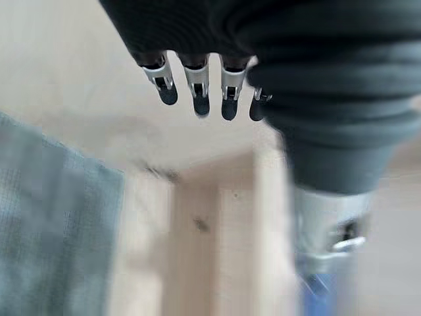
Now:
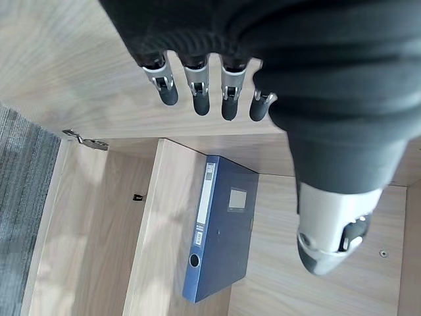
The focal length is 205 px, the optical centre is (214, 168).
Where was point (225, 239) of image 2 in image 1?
hidden
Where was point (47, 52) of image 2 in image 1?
hidden
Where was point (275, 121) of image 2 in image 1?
on the gripper
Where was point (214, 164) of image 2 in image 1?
hidden
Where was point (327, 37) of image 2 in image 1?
on the gripper
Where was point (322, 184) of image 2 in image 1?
on the gripper
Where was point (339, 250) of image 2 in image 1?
on the gripper
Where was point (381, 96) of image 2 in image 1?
on the gripper
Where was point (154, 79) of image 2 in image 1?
on the gripper
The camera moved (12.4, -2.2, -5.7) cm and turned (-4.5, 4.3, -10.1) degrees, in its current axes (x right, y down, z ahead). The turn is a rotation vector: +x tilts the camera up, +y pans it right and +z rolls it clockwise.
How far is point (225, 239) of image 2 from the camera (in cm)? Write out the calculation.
Match in image 1: hidden, so can't triangulate
Depth ≈ 47.1 cm
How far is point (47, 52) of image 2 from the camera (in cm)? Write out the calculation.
Match in image 1: hidden, so can't triangulate
Depth ≈ 24.0 cm
